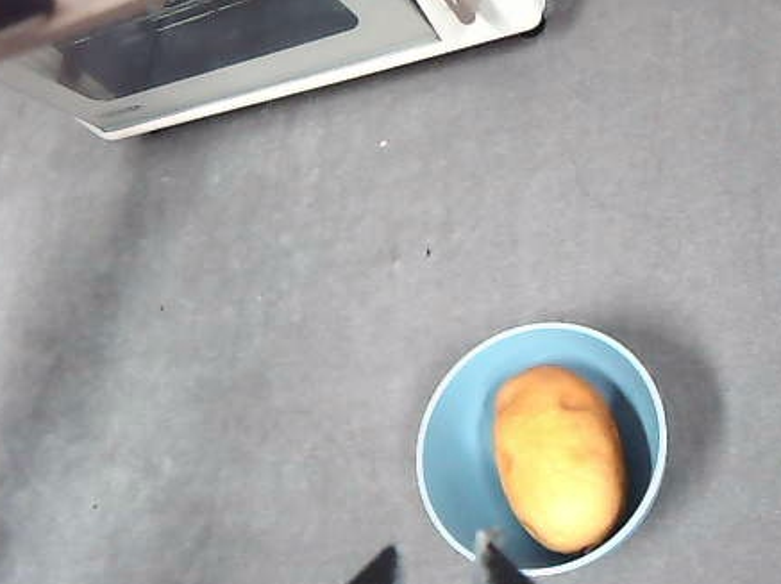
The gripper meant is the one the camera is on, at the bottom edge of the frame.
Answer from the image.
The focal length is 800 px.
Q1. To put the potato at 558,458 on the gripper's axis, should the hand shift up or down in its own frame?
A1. Down.

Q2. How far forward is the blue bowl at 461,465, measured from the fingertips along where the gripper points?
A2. 0.258 metres.

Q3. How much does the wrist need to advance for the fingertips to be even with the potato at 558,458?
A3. 0.208 metres.

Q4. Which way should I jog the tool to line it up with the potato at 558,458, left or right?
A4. Right.

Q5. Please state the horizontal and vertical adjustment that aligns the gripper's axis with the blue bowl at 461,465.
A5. Right by 0.009 metres / down by 0.104 metres.

